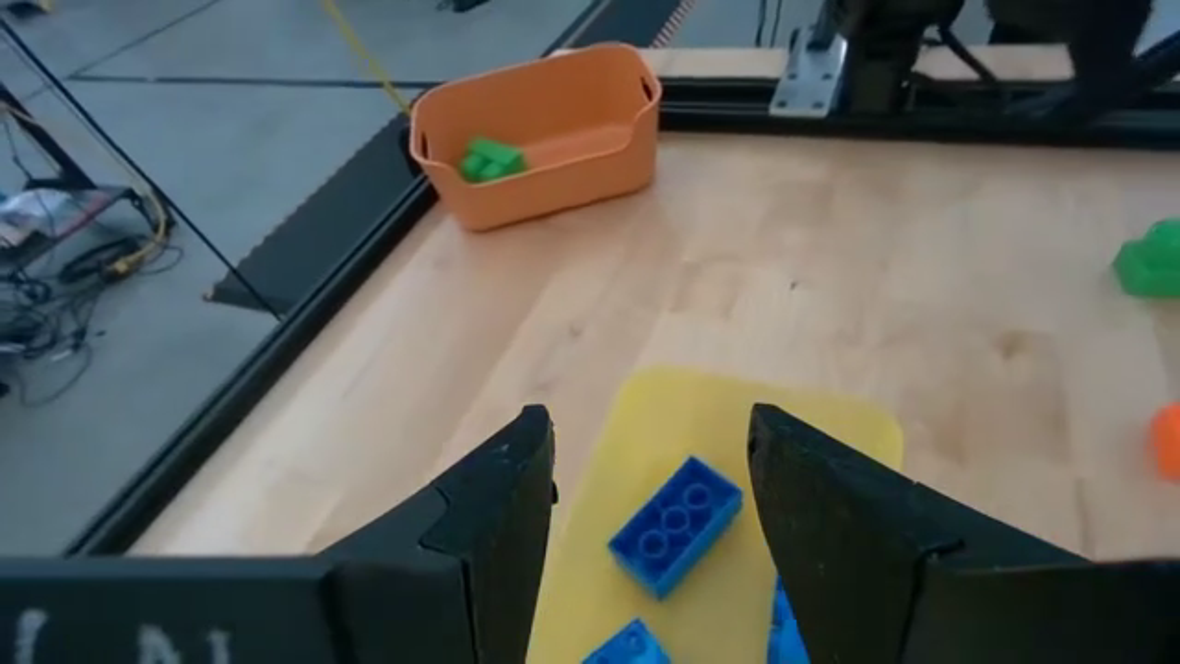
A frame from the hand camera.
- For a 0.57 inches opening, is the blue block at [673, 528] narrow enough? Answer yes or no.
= no
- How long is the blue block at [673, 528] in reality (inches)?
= 2.5
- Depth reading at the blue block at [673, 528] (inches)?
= 11.5
